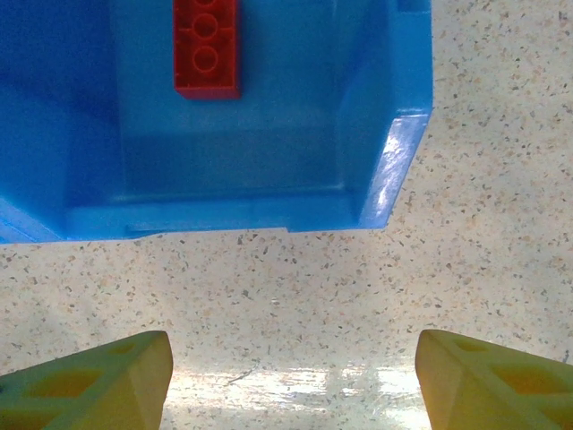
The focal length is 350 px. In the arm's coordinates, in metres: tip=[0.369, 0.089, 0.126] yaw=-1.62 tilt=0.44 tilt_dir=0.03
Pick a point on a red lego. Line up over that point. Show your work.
Red lego: at (206, 49)
Going straight down, the gripper lands at: (298, 272)
Offset right in the picture ≈ -0.046 m
Offset up in the picture ≈ 0.119 m
Picture right, in the arm's axes = (cos(yaw), sin(yaw)) = (cos(-1.62), sin(-1.62)) = (-0.049, -0.999)
Picture up, in the arm's axes = (-sin(yaw), cos(yaw)) = (0.999, -0.049)
Move = offset right × picture right + offset up × picture up = -0.046 × (-0.049, -0.999) + 0.119 × (0.999, -0.049) = (0.121, 0.040) m
Target = tip + move = (0.369, 0.089) + (0.121, 0.040) = (0.490, 0.129) m
Length of the move = √(0.121² + 0.040²) = 0.127 m
Already lined up (within 0.02 m)? 0.127 ≥ 0.02, so no
